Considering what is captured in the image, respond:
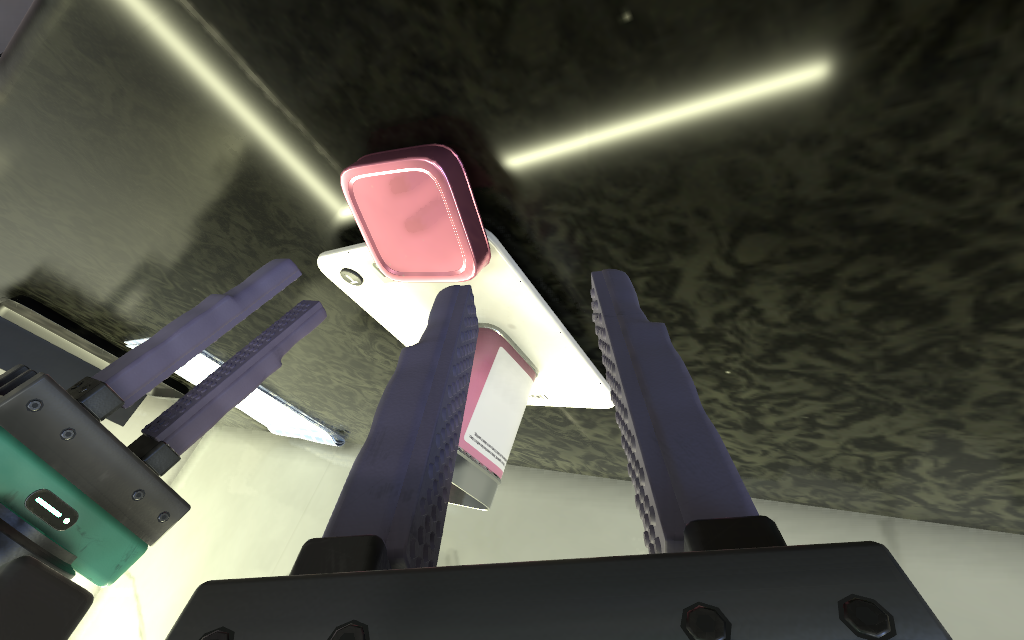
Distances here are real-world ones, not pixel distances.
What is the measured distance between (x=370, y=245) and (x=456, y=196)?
0.250 feet

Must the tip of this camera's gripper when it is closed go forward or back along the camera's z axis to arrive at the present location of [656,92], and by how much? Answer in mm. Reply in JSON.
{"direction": "forward", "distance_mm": 47}

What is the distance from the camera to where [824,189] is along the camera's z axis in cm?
22.6

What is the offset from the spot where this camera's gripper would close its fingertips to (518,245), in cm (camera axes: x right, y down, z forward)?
(-0.3, -4.1, 15.8)

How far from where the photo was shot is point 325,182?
0.337 metres

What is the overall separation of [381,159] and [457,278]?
0.077m

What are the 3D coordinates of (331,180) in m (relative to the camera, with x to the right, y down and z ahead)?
(-0.116, -0.089, 0.333)

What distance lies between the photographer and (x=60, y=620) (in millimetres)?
138

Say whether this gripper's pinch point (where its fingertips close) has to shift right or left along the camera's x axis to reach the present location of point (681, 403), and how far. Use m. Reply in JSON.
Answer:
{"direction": "right", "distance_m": 0.025}

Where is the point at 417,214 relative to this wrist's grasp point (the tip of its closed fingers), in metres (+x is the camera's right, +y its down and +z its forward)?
(-0.059, -0.052, 0.121)

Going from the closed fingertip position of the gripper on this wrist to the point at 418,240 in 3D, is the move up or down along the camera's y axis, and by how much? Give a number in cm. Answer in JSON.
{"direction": "up", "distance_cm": 4.0}

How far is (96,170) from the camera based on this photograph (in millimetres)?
423

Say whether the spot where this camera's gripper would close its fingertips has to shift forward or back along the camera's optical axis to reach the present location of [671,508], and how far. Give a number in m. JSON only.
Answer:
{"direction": "back", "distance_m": 0.090}

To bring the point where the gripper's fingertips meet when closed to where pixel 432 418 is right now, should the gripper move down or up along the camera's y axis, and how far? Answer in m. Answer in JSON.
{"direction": "down", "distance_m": 0.026}

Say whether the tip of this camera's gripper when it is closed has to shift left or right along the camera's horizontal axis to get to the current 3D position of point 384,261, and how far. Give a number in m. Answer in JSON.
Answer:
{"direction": "left", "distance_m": 0.086}

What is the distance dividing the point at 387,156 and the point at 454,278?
0.076 metres

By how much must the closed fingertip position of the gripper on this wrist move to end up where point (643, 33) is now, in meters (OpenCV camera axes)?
(0.043, -0.103, 0.030)

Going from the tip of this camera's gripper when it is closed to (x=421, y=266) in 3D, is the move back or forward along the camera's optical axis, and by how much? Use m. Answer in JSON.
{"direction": "forward", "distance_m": 0.144}

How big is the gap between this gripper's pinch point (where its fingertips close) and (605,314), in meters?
0.037

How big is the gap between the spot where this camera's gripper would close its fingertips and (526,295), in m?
0.168
